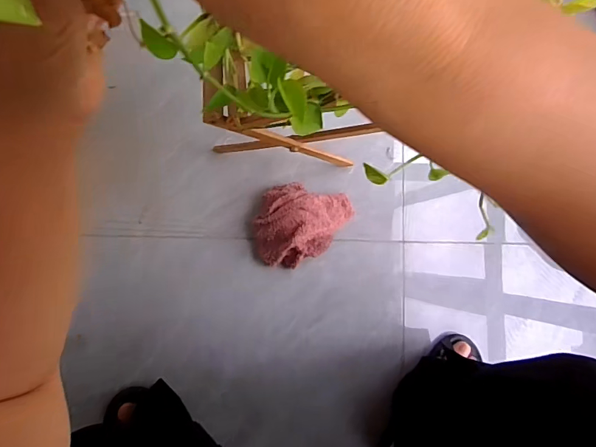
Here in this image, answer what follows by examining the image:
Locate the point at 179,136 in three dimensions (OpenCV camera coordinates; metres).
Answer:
(-0.201, -0.147, 0.697)

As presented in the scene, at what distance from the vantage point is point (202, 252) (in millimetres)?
684

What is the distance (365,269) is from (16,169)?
0.593 metres

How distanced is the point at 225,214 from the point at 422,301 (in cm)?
39.3

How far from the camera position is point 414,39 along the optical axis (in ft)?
0.316

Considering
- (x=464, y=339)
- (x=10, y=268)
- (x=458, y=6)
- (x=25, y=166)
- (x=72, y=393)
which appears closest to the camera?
(x=458, y=6)

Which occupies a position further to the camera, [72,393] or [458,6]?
[72,393]

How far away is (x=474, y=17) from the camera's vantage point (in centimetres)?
10.3

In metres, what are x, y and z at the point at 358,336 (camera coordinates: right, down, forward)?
(0.105, 0.196, 0.714)

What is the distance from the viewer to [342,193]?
70.8 centimetres

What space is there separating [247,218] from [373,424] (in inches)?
16.73

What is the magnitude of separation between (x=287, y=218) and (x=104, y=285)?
316 millimetres

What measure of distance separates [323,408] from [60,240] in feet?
1.968

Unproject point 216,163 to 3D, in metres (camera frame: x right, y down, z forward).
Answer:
(-0.139, -0.104, 0.706)

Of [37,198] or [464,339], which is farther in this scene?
[464,339]

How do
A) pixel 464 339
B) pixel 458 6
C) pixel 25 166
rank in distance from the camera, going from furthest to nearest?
pixel 464 339
pixel 25 166
pixel 458 6

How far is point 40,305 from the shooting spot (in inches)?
9.59

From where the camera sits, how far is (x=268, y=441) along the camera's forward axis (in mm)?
686

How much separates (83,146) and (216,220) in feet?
0.784

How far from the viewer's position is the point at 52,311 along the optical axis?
0.253 metres

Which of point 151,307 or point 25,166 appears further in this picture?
point 151,307

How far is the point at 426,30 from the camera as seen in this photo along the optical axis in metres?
0.095

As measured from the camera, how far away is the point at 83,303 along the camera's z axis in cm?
65.3
